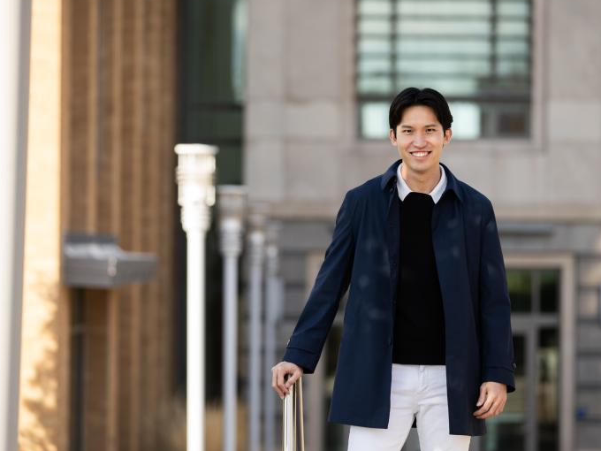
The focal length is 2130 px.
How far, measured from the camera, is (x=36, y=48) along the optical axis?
1864cm

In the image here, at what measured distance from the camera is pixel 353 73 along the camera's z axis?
33502 millimetres

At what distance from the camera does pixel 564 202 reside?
33.2m

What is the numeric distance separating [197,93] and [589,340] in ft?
26.0

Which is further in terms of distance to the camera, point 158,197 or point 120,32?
point 158,197

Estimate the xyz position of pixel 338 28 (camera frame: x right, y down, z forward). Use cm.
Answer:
(58, -305, 3307)

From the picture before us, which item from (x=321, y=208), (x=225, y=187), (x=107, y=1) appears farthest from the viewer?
(x=321, y=208)

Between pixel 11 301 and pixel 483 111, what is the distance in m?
26.8

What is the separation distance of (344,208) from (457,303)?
22.7 inches

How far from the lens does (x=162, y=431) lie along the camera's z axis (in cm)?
2848

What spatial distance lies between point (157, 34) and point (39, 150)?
40.9ft

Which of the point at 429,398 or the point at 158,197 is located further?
the point at 158,197

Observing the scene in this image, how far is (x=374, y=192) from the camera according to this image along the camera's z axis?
7.71 meters

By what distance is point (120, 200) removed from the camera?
27.2m

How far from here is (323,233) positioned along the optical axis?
3289 cm

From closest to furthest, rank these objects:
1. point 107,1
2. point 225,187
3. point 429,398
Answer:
1. point 429,398
2. point 225,187
3. point 107,1

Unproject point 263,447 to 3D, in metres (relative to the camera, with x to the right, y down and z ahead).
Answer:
(-0.55, 3.35, 32.18)

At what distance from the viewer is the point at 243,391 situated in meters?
34.4

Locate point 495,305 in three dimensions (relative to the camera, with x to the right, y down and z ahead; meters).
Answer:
(0.70, 0.29, 7.68)

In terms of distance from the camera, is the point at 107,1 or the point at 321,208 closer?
the point at 107,1

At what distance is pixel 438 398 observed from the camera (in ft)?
24.5

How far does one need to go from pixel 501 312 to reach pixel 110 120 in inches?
687

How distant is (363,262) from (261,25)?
25.5 m
